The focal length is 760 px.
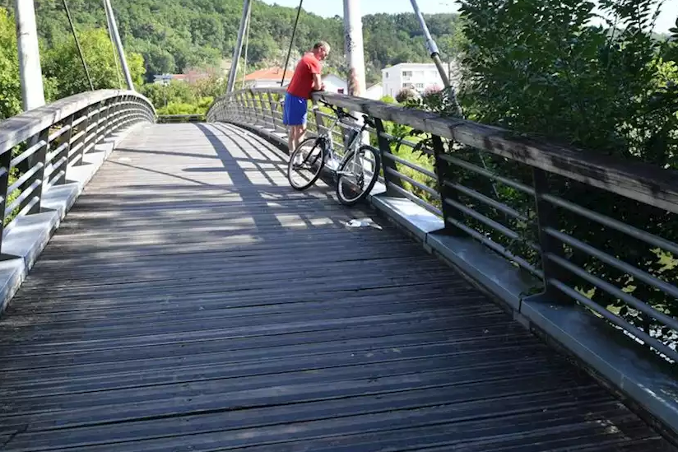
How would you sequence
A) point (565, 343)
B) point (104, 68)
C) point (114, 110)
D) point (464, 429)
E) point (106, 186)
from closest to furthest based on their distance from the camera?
1. point (464, 429)
2. point (565, 343)
3. point (106, 186)
4. point (114, 110)
5. point (104, 68)

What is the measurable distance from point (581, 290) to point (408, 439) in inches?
74.3

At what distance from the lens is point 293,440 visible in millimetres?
2698

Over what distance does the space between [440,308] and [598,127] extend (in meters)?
1.32

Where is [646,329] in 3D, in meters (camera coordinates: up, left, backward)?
(-0.48, -1.43, -3.53)

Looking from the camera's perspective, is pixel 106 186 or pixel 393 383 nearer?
pixel 393 383

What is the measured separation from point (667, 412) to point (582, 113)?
1.32 metres

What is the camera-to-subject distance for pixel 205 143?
14.0 meters

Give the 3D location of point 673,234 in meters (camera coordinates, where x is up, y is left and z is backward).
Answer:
(-0.04, -1.45, -3.29)

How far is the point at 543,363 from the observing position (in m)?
3.32

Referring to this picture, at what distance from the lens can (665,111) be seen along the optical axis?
128 inches

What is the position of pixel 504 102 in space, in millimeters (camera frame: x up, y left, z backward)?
(616, -828, -3787)

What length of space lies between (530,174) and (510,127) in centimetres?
26

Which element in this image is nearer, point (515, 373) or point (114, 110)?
point (515, 373)

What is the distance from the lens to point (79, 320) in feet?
12.9

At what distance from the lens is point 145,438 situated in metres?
2.73

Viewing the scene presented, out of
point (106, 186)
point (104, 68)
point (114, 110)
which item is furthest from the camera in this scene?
point (104, 68)

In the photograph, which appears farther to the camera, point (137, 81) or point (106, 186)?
point (137, 81)

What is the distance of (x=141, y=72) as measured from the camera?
59.2 meters

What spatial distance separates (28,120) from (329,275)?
2211 millimetres

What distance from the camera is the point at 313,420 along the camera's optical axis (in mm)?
2846

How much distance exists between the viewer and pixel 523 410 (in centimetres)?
290

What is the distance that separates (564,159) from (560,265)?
0.69 metres
